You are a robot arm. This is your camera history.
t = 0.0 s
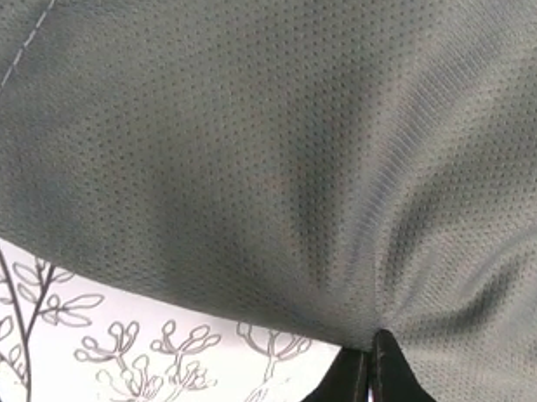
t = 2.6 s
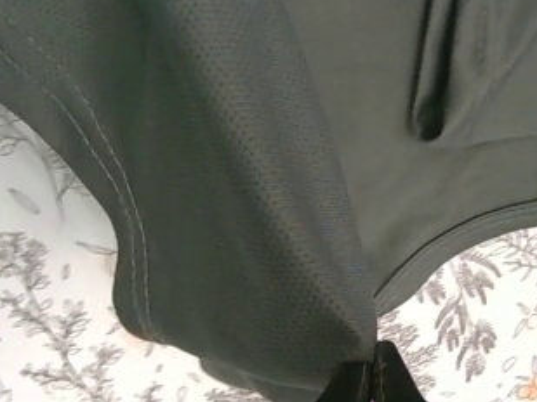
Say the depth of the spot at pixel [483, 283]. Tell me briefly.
It's about 27.4 centimeters away.
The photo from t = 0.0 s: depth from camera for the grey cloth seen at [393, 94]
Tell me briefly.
Approximately 11.9 centimeters.
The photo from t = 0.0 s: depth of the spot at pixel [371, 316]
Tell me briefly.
About 14.2 centimeters.
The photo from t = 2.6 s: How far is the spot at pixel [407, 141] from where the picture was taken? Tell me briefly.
Maybe 24.2 centimeters.
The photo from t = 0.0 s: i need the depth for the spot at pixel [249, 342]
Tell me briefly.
15.3 centimeters or so.
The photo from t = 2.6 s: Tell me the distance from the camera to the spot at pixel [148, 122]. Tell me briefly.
The depth is 16.7 centimeters.
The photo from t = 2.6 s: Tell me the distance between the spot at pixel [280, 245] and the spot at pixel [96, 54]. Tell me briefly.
Straight line: 7.1 centimeters.
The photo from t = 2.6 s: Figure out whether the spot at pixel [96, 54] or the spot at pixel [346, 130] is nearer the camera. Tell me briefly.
The spot at pixel [96, 54], it seems.
